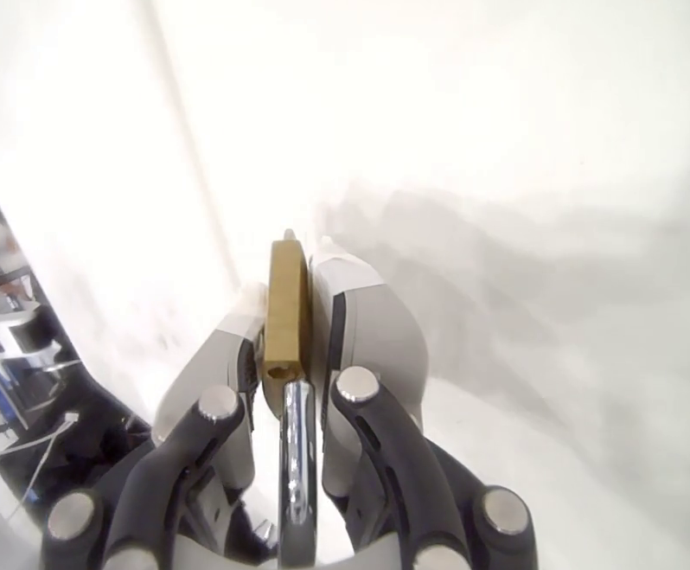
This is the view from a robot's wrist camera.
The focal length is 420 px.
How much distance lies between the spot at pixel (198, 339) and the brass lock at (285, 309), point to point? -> 0.175 m.
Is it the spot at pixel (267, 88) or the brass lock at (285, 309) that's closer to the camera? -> The brass lock at (285, 309).
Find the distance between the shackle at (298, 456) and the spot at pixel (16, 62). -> 0.314 m.
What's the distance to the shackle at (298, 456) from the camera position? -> 0.083 m.
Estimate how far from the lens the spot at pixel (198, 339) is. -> 0.246 m.
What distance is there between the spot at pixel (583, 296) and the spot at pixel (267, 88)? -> 0.105 m.
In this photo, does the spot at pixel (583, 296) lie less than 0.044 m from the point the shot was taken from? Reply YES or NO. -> NO.
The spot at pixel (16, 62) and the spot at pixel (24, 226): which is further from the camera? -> The spot at pixel (24, 226).
